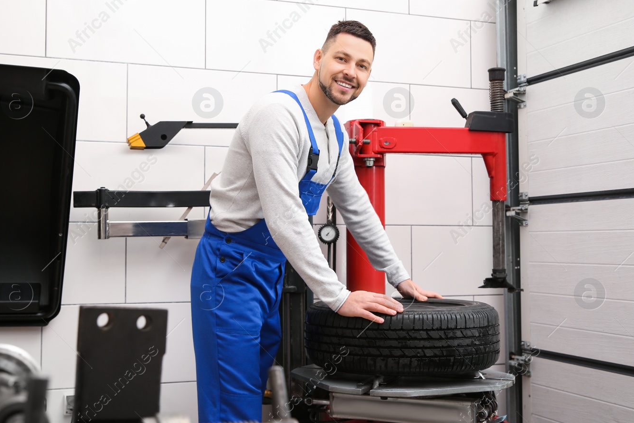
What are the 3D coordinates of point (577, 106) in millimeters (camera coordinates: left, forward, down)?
(-1171, 2585, -471)

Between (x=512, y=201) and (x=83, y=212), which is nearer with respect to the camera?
(x=83, y=212)

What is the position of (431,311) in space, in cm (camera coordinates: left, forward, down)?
(-33, 169, 29)

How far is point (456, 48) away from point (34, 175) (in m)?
2.04

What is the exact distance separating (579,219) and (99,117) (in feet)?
6.95

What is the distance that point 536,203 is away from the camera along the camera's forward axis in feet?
9.25

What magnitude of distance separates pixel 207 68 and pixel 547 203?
5.59ft

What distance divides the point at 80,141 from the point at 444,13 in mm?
1840

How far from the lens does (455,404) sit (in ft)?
5.51

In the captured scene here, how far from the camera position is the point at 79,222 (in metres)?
2.27

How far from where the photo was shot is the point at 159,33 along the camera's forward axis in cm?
239

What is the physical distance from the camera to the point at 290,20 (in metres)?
2.59

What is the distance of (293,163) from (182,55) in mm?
990

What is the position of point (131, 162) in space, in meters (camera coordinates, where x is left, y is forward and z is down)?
(0.77, 2.34, -0.20)

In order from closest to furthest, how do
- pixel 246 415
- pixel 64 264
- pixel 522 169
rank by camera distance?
pixel 246 415, pixel 64 264, pixel 522 169

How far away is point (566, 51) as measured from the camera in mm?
2651

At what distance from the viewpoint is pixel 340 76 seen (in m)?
1.90

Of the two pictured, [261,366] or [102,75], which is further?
[102,75]

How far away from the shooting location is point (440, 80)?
2.85 metres

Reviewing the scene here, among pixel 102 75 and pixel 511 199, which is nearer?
pixel 102 75

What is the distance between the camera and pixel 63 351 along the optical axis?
2240mm

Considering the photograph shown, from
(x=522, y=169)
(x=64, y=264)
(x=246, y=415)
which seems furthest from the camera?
(x=522, y=169)

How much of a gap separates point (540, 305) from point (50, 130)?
2.31m
